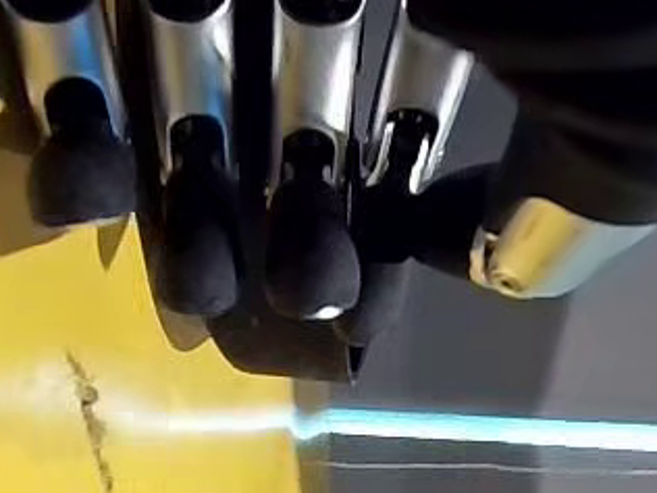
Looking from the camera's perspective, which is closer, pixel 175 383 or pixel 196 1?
pixel 196 1

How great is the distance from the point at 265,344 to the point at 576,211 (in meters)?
0.080

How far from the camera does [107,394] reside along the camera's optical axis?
142mm

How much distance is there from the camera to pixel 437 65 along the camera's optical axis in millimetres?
108

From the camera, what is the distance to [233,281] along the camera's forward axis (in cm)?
11.1

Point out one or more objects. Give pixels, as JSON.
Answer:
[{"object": "short dark scratch", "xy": [88, 419]}]

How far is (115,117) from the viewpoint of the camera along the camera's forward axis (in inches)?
4.13

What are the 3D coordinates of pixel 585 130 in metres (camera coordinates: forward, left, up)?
(0.069, -0.024, 0.011)

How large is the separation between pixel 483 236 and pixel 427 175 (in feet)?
0.071

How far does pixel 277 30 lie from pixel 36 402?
0.077 meters

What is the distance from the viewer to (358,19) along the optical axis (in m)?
0.103

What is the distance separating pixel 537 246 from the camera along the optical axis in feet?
0.314

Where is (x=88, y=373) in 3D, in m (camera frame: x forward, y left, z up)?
(0.133, 0.052, -0.027)

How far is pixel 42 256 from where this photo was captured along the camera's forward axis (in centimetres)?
11.7

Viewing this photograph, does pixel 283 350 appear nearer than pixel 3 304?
No

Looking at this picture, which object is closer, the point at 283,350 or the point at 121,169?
the point at 121,169

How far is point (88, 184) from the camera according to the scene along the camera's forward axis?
0.304 ft
